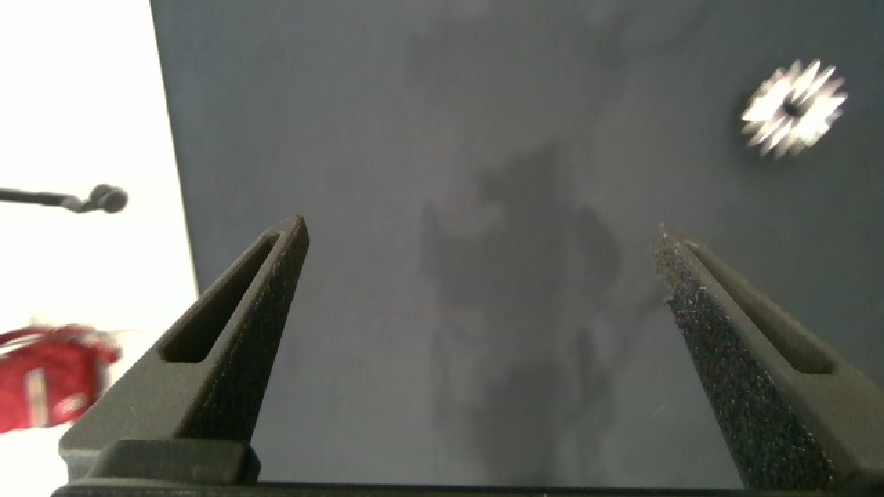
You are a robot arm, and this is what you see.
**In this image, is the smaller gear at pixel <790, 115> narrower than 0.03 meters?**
no

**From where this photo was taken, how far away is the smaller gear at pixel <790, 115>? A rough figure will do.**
approx. 24 centimeters

